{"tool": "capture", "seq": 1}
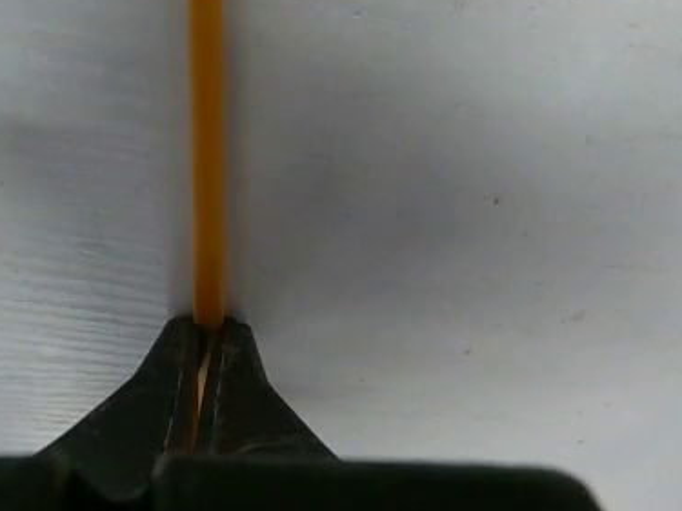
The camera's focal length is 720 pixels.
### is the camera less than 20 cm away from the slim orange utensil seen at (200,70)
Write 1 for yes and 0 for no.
1

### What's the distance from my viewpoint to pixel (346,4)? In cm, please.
10.1

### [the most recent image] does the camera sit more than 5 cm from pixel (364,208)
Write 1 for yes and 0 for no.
1

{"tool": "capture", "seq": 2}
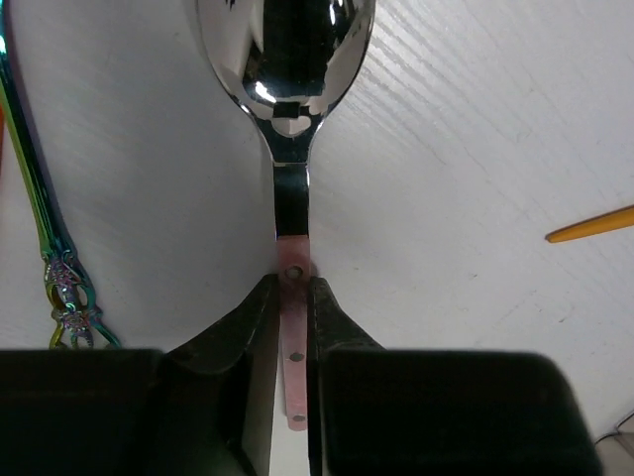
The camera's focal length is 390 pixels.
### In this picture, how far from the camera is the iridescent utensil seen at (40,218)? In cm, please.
11.7

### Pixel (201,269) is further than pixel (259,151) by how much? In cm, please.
2.0

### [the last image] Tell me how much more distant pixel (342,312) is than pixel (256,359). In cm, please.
2.3

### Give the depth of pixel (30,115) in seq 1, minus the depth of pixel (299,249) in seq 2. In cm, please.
-2.8

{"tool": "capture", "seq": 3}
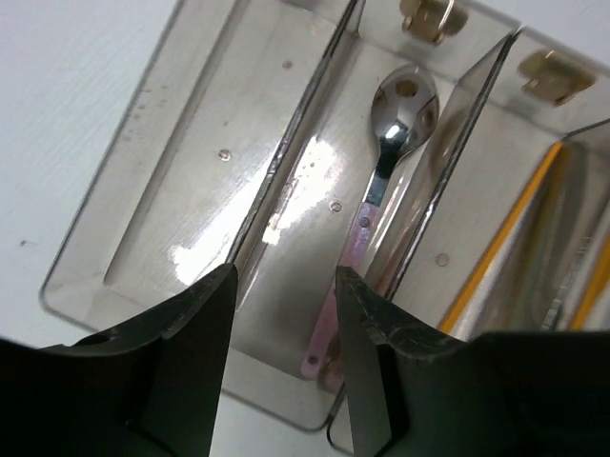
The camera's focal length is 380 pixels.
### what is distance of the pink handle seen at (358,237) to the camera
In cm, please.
24.3

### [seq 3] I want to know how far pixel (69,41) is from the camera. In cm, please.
24.2

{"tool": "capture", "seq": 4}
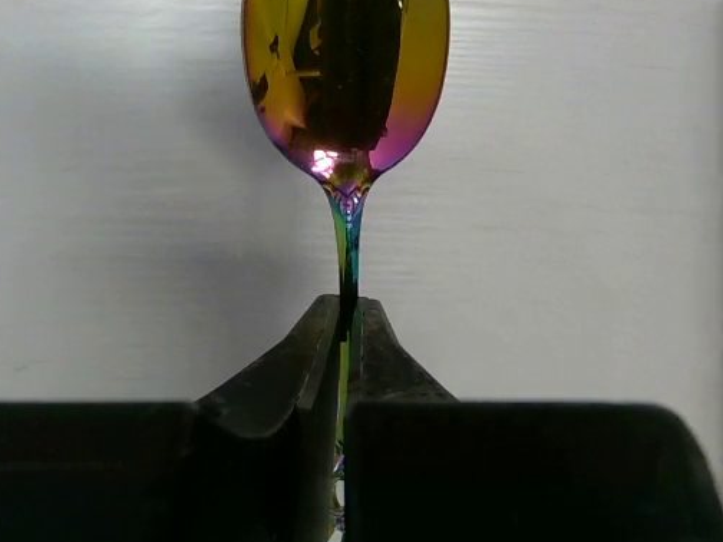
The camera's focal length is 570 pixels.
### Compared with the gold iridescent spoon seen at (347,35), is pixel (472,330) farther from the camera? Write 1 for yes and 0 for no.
1

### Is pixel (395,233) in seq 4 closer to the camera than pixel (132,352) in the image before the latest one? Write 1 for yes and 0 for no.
0

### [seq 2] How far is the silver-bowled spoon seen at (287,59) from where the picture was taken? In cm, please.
9.6

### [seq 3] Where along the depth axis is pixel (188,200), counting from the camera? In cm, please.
24.3

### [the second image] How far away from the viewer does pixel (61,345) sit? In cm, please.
14.7

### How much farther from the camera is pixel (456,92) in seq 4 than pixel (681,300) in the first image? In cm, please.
3.8

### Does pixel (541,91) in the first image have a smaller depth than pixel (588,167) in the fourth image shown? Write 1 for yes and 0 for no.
1

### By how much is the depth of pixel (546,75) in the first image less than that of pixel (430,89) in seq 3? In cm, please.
11.8

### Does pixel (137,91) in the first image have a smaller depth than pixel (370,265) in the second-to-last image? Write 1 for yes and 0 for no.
1

